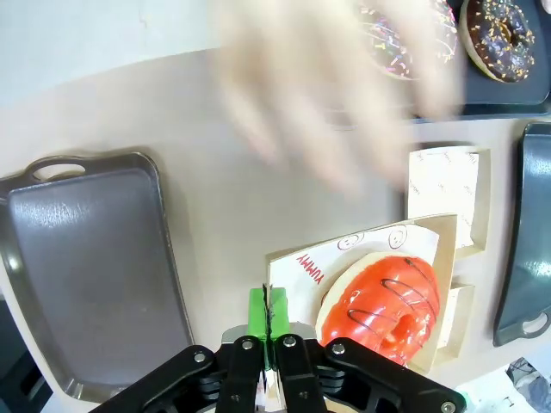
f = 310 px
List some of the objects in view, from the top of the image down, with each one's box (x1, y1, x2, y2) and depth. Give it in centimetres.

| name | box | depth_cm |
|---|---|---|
| dark blue tray | [493, 123, 551, 347] | 43.0 |
| white cardboard box | [406, 145, 491, 259] | 36.4 |
| gray rectangular tray | [0, 153, 192, 403] | 35.1 |
| white cardboard box | [267, 214, 457, 374] | 15.9 |
| red frosted donut | [316, 252, 440, 365] | 16.4 |

